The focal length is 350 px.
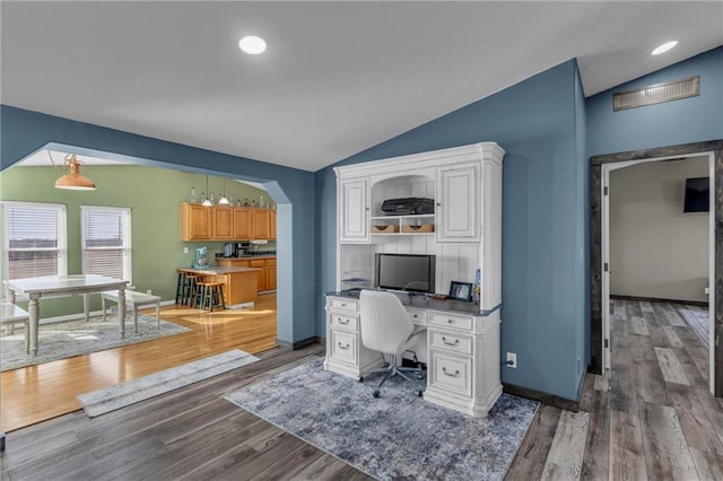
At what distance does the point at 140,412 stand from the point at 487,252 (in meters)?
3.07

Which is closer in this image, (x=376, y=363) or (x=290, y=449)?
(x=290, y=449)

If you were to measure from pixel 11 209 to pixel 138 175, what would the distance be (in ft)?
6.20

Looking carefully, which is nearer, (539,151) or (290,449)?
(290,449)

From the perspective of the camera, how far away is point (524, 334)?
120 inches

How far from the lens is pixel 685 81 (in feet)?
10.3

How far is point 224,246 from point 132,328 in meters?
3.27

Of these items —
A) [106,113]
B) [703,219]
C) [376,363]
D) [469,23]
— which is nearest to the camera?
[469,23]

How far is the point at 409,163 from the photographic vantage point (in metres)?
3.27

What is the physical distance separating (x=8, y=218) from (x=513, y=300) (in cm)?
707

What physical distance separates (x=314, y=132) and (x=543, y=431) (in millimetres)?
3174

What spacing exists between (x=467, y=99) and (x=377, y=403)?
2.79 meters

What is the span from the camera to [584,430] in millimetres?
2523

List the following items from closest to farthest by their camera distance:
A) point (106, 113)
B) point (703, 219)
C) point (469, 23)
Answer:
point (469, 23), point (106, 113), point (703, 219)

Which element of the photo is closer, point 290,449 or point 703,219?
point 290,449

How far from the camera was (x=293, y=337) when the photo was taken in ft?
14.3

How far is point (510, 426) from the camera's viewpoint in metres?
2.58

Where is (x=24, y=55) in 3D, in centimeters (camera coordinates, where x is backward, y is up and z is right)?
(-196, 103, -188)

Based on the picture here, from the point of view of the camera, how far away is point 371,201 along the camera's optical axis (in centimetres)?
358

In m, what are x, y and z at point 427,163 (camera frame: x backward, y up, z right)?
(-3.15, 0.69, 0.59)

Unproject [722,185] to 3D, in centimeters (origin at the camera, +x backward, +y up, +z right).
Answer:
(-299, 46, 306)

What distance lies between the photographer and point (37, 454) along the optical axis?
7.45 feet

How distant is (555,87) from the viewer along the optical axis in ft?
9.47
